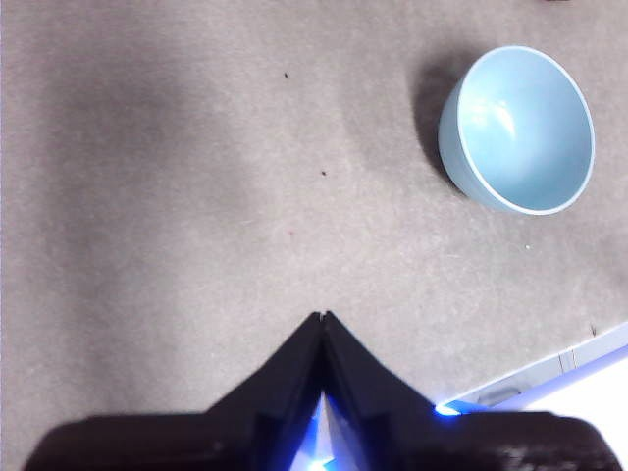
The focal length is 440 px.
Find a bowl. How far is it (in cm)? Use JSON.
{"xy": [517, 130], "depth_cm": 36.1}
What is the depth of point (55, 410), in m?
0.243
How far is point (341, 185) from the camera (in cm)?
31.8
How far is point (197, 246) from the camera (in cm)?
27.9
